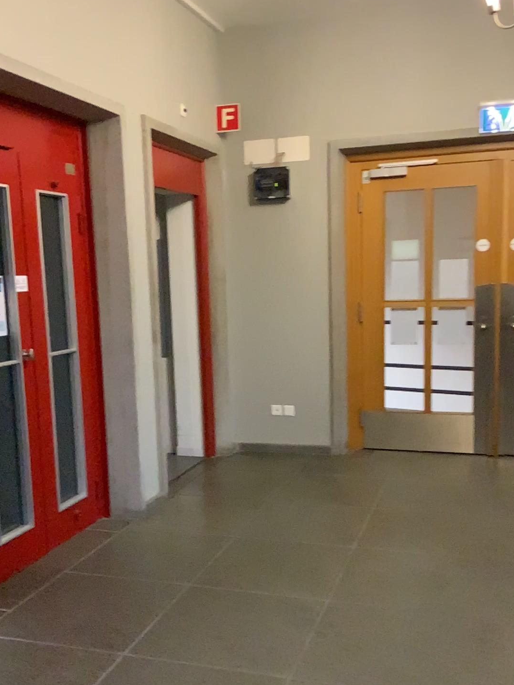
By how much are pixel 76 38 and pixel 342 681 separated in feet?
10.8

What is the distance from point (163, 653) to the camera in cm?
298

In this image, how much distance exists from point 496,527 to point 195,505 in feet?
6.08

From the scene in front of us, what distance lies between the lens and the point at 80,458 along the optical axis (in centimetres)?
463

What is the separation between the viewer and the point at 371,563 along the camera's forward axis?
3833 mm

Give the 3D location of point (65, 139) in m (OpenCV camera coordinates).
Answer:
(-1.06, -1.13, 4.27)

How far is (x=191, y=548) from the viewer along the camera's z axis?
4.11 m

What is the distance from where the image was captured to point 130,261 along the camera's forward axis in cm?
451

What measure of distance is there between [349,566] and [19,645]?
63.5 inches

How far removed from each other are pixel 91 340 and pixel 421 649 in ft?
8.56

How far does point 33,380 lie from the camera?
13.0 ft

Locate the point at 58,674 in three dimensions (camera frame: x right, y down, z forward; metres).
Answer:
(-0.75, 1.26, 2.85)

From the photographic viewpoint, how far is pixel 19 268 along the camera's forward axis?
3.87 m

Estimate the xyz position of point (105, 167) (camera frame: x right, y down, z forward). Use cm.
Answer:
(-88, -101, 443)

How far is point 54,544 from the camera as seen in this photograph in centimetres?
410

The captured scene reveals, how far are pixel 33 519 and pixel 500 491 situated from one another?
2.93m

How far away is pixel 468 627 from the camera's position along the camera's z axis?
3111 mm
